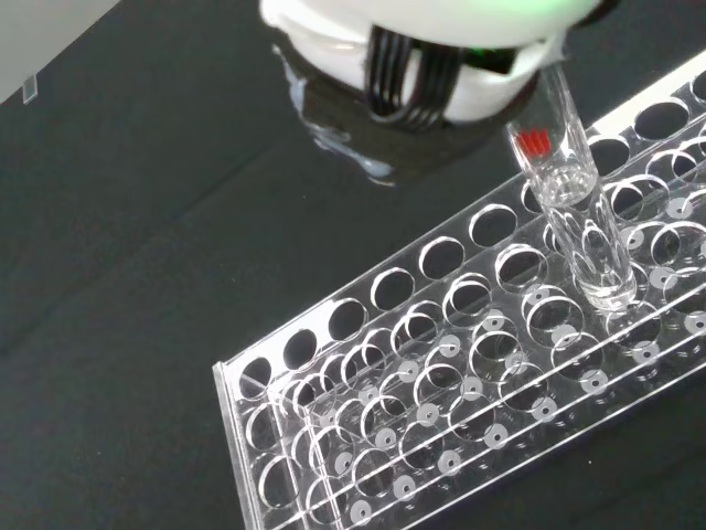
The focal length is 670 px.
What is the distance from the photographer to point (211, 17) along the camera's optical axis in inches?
22.93

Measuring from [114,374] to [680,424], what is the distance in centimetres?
33.2

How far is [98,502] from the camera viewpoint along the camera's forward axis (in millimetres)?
397

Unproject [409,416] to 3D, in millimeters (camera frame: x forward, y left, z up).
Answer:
(292, -23, -65)

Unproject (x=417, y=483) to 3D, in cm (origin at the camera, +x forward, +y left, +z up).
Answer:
(29.9, -2.7, -9.6)

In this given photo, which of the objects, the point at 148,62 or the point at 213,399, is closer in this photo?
the point at 213,399

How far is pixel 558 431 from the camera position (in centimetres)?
28.7

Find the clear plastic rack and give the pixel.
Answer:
(462, 375)

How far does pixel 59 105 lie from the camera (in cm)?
64.6

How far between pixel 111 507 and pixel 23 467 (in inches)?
3.59

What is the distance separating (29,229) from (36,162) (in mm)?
79

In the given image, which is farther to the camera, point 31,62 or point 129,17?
point 31,62

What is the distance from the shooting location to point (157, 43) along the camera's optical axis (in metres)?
0.607

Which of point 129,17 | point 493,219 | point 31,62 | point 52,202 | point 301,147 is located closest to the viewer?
point 493,219

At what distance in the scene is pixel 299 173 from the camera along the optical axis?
0.441 meters

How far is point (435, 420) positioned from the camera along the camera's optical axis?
281 mm

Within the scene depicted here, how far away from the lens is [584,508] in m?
0.271

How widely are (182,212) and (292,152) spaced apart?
94 mm
